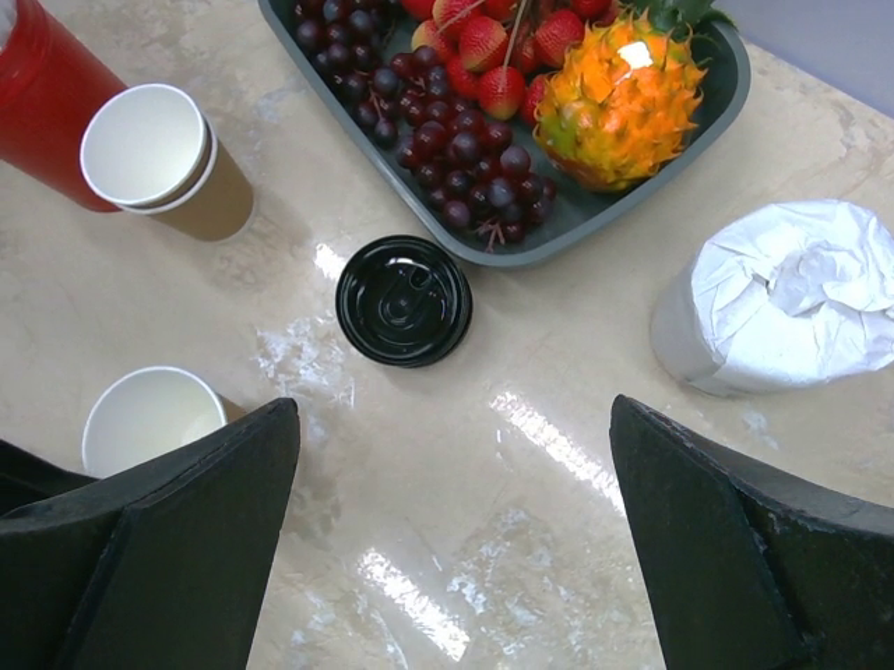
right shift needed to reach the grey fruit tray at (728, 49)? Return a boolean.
True

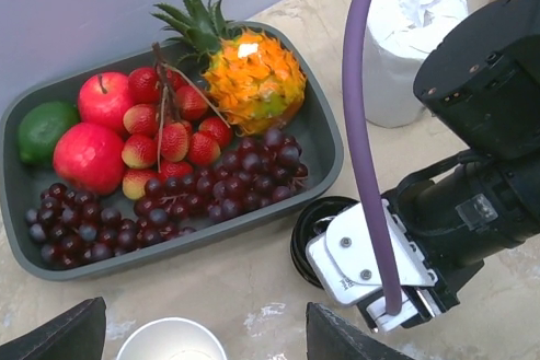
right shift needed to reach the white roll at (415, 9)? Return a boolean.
True

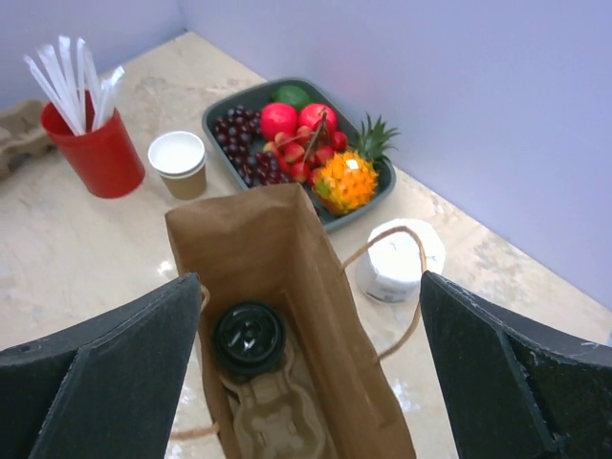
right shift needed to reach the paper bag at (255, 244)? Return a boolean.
False

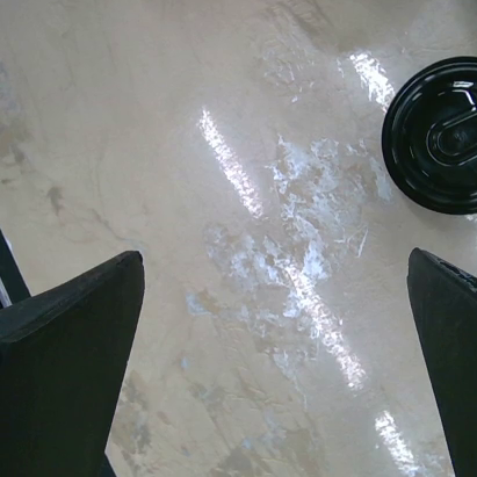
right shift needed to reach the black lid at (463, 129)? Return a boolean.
True

